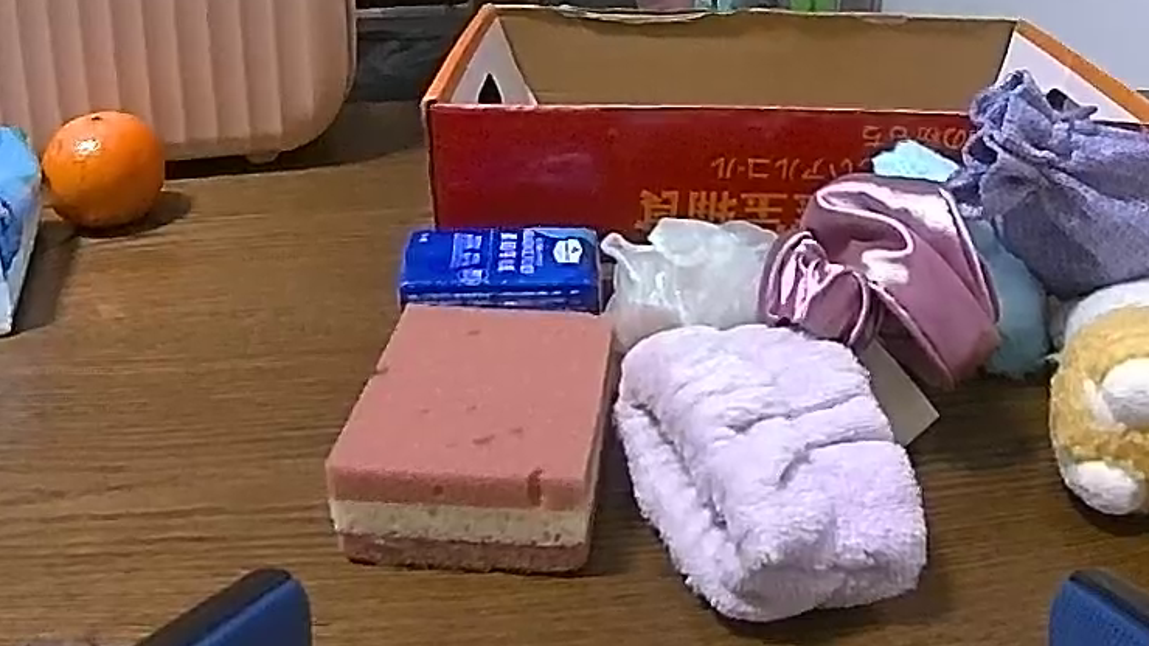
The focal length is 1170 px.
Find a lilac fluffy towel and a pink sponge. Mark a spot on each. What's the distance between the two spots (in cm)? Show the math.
Lilac fluffy towel: at (770, 474), depth ≈ 27.2 cm
Pink sponge: at (469, 452), depth ≈ 29.5 cm
Difference in the image plane ≈ 7.6 cm
Depth difference = 29.5 − 27.2 = 2.3 cm
Total distance = √(difference in the image plane² + depth difference²) = √(7.6² + 2.3²) = 7.9 cm
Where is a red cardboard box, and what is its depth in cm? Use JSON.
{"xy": [555, 115], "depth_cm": 45.9}
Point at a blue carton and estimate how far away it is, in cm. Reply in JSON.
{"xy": [486, 263], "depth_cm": 42.3}
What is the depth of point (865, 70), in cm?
68.1
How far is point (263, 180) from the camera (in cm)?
57.9
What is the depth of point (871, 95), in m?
0.69
